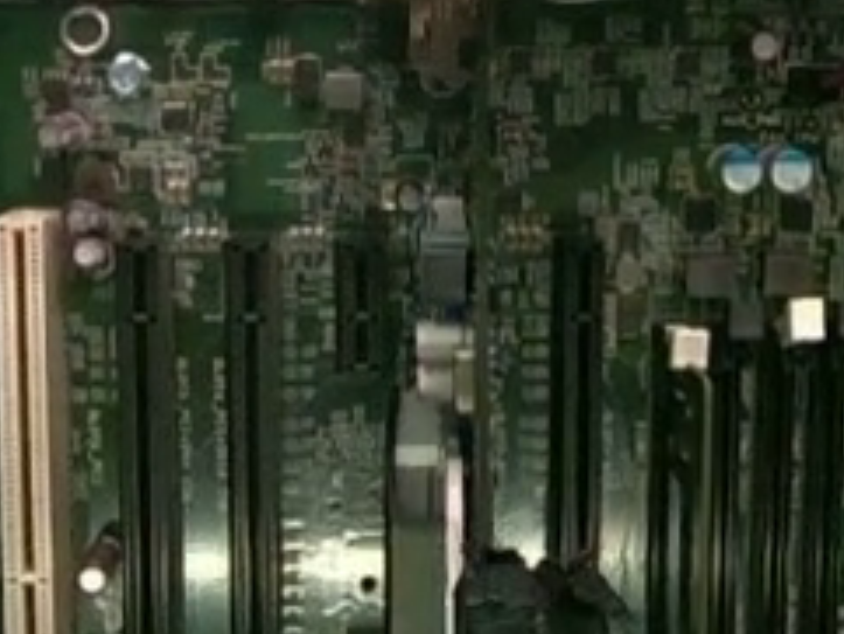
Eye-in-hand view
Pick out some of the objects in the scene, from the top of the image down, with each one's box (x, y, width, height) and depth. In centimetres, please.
1. blue capacitor: [714, 144, 53, 52], 26.0 cm
2. black memory slot: [546, 228, 56, 336], 26.2 cm

